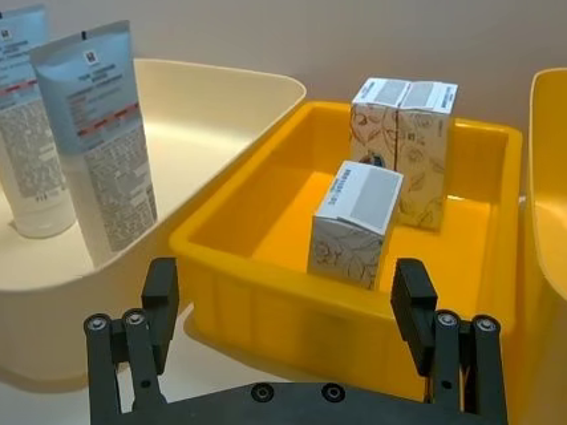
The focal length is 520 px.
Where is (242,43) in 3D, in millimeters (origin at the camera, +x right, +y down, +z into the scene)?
(-42, -171, 513)

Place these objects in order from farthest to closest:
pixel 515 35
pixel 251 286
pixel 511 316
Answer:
pixel 515 35, pixel 251 286, pixel 511 316

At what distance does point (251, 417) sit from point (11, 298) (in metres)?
0.18

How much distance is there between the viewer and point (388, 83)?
1.362 feet

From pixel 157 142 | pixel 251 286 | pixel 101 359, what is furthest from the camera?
pixel 157 142

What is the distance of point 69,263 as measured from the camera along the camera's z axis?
0.39 meters

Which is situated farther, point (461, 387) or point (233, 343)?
point (233, 343)

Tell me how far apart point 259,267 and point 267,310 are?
0.085 ft

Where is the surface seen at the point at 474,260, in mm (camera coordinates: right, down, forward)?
(137, 34, 388)

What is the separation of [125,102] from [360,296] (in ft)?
0.60

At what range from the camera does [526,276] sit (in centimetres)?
23.7

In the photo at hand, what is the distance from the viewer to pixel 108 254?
13.14 inches

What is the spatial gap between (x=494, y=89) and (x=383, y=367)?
275 millimetres

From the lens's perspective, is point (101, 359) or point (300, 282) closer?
point (101, 359)

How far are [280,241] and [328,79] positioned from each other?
0.581 ft

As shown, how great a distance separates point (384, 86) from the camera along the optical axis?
407 mm

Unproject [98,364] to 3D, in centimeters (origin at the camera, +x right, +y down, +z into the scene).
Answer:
(-4.9, 4.0, 13.8)

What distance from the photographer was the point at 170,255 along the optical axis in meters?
0.31

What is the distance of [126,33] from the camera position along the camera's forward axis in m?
0.31

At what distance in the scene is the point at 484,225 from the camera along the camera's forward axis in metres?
0.42

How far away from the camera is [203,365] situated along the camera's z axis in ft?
1.03

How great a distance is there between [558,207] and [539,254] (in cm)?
26.6

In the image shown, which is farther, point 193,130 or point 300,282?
point 193,130
